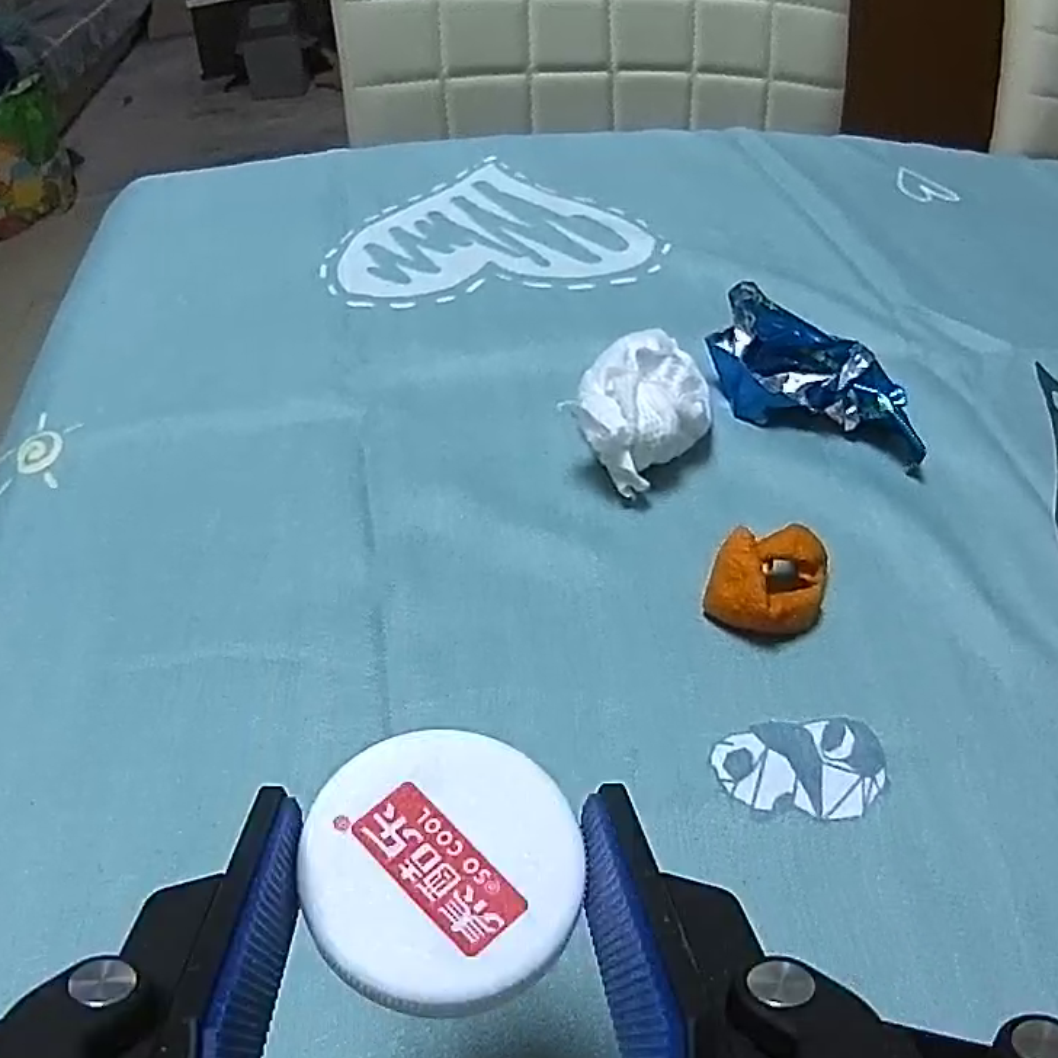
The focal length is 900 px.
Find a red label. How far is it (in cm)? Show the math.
Location: (438, 890)
Edge pixels: (373, 804), (503, 933)
Span in the image = √((503 − 373)² + (933 − 804)²) = 183 px
Actual span ≈ 2.4 cm
Distance = focal length × actual span / span in the image = 900 × 2.4 / 183 = 11.8 cm
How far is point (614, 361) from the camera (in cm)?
30.2
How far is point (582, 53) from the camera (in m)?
0.565
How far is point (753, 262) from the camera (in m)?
0.394
